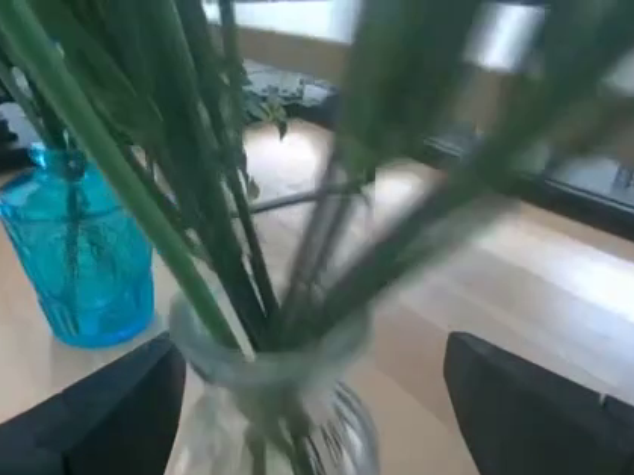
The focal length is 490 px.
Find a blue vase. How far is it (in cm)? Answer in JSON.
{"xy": [82, 247], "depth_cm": 22.4}
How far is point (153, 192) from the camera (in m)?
0.079
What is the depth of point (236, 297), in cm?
9.2
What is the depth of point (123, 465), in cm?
7.0
